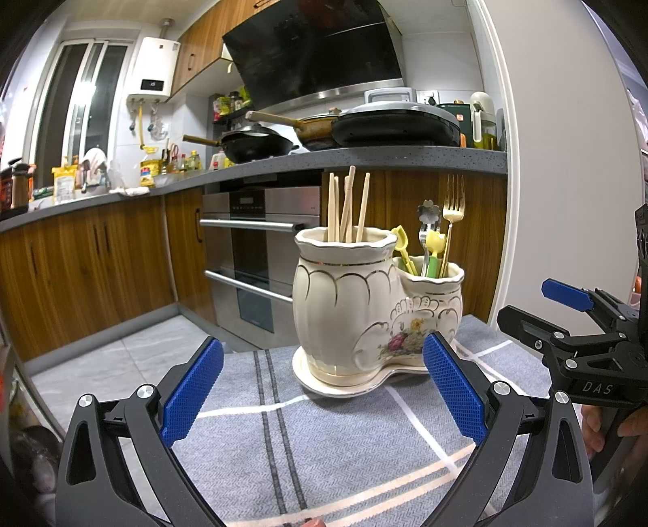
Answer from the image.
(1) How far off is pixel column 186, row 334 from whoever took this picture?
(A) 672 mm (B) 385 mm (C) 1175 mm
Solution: C
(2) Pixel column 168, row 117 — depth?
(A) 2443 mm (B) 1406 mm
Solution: B
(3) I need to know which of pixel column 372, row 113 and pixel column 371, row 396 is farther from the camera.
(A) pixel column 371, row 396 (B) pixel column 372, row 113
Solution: B
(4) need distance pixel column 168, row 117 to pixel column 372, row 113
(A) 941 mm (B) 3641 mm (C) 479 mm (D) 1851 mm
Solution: D
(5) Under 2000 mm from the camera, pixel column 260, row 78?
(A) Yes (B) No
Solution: A
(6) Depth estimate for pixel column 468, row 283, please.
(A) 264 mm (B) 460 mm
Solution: B
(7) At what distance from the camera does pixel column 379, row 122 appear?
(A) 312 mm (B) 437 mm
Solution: B
